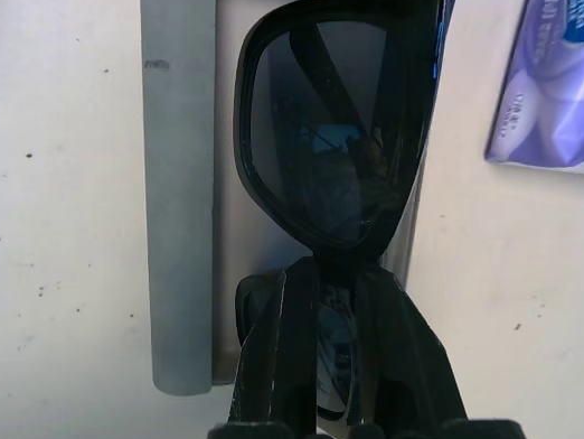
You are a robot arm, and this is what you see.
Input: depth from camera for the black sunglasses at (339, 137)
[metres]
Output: 0.115
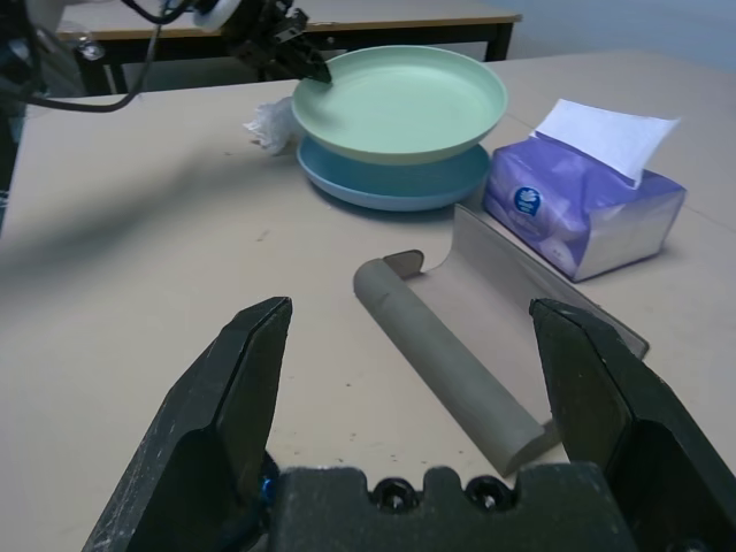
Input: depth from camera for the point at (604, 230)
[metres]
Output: 0.318
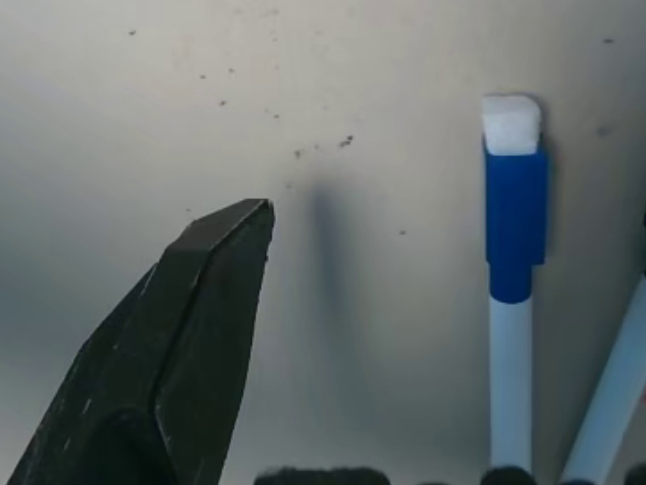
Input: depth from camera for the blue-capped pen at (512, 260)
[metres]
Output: 0.142
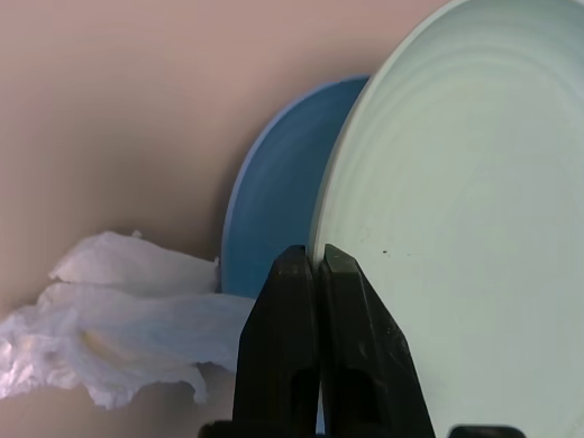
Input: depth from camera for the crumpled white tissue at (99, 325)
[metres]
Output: 0.158
